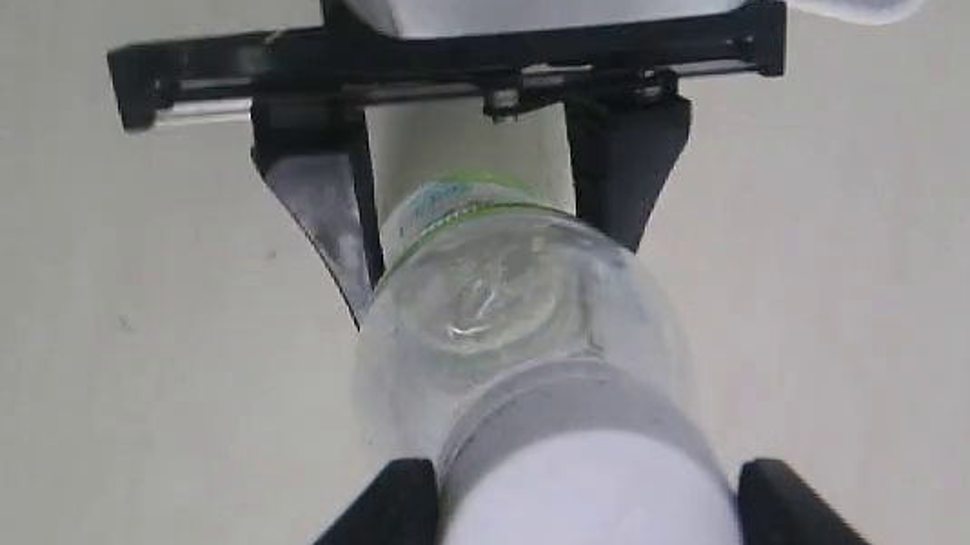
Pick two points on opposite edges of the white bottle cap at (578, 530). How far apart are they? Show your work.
Real span ≈ 3.5 cm
Opposite edges: (442, 530), (738, 530)
Span in pixels = 738 - 442 = 296 px
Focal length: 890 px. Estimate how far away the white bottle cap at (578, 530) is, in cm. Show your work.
Distance = focal length * real span / span in pixels = 890 * 3.5 / 296 = 10.5 cm
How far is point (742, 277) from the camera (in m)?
0.372
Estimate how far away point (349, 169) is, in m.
0.215
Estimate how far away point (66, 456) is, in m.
0.313
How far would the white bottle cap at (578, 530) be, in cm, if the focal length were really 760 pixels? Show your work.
Distance = focal length * real span / span in pixels = 760 * 3.5 / 296 = 9.0 cm
